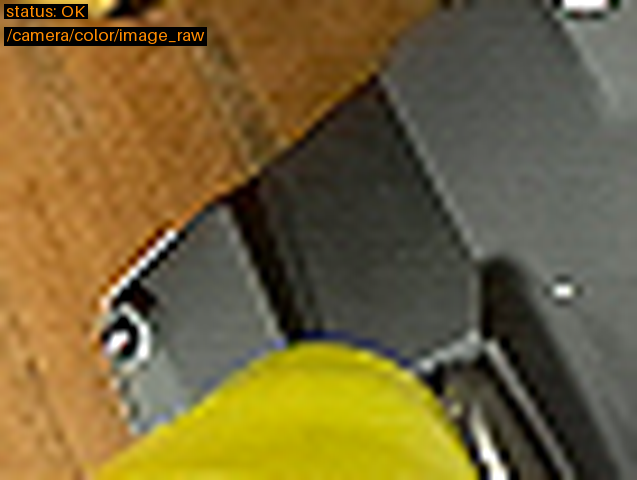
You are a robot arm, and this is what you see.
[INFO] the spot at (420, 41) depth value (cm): 59
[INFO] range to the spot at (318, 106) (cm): 99
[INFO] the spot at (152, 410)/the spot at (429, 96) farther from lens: spot at (152, 410)
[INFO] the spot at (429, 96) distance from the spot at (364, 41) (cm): 37
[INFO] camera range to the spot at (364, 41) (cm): 94
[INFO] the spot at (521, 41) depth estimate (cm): 54
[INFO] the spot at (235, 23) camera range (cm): 104
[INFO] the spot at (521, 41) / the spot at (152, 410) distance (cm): 49
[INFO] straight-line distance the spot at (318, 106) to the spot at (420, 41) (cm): 40
